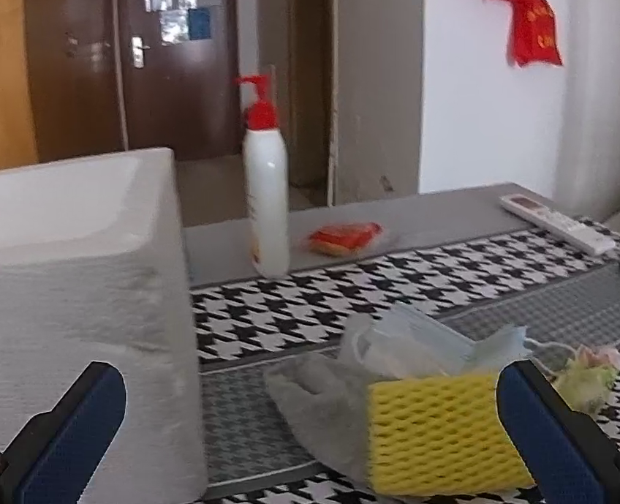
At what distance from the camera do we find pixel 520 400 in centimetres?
9.6

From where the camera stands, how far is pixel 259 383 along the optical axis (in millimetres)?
320

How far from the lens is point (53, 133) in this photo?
140.1 centimetres

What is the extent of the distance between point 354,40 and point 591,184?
4.306 feet

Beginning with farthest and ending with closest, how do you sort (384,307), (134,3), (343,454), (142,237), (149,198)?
(134,3) > (384,307) > (343,454) > (149,198) > (142,237)

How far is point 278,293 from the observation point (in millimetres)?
433

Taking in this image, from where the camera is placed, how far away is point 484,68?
1433mm

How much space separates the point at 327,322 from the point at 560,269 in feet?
0.922

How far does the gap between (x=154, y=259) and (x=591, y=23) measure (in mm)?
2085

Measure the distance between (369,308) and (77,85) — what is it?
6.575 ft

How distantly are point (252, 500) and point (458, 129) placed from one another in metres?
1.506

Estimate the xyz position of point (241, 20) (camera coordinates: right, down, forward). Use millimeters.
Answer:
(-587, -1969, 3460)

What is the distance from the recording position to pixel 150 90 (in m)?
3.471

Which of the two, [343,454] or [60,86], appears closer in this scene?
[343,454]

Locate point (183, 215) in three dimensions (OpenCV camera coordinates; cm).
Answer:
(-76.6, -21.7, 264.2)

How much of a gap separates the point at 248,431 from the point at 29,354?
161mm

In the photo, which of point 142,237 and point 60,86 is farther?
point 60,86

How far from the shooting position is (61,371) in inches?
6.46

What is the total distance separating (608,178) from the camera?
6.165ft

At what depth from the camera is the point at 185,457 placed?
203mm

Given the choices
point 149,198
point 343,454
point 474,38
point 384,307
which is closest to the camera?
point 149,198

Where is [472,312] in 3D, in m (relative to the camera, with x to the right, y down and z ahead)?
(0.149, 0.056, 0.391)

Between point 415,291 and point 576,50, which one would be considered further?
point 576,50
